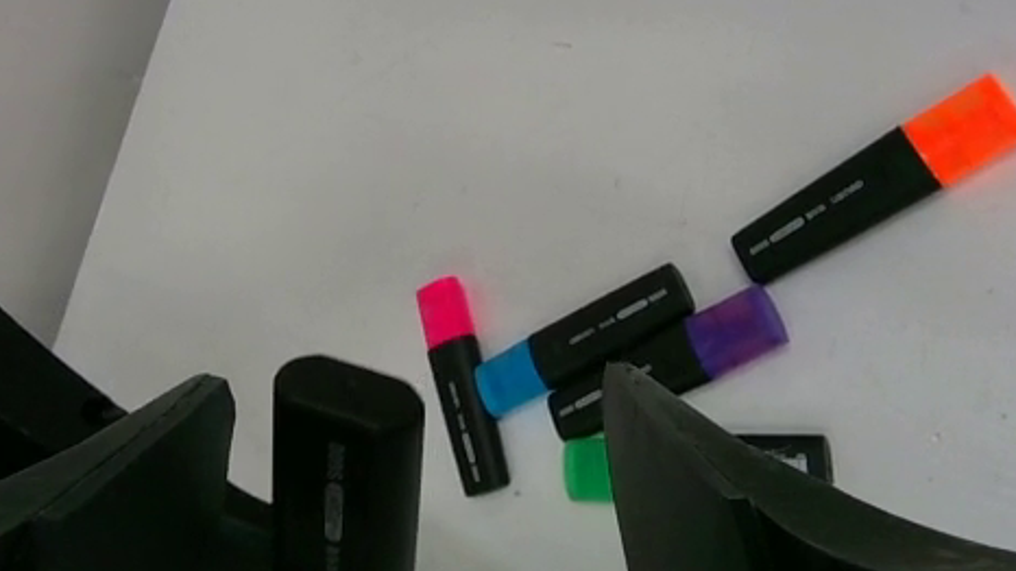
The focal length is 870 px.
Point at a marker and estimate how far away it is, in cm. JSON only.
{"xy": [977, 123], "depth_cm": 28.6}
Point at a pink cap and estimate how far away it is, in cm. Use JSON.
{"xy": [445, 312], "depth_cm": 42.2}
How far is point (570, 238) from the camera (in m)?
0.40
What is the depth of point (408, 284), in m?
0.46
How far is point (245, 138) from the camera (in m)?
0.58
